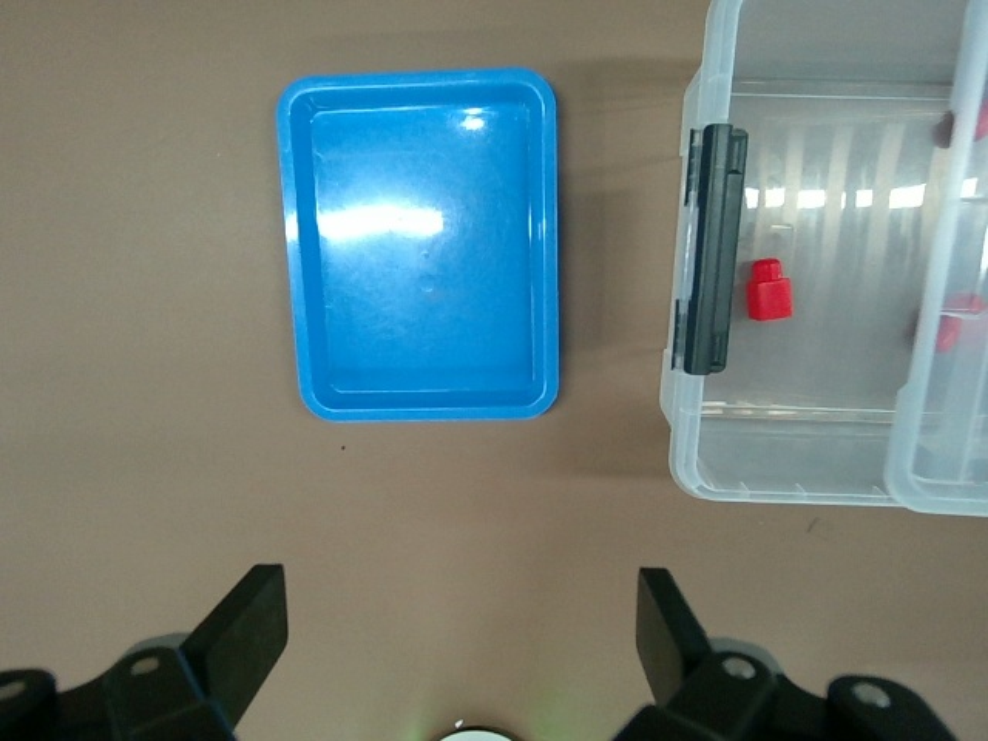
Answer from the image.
Out of the small red block near <769, 292> and the blue tray near <420, 176>, which is larger in reality?
The blue tray.
Relative to the blue tray near <420, 176>, which way is the small red block near <769, 292> in the photo: right or left?
Right.
Which direction in the image, down or up, should the blue tray near <420, 176> be moved toward the small red block near <769, 292>?
Down.
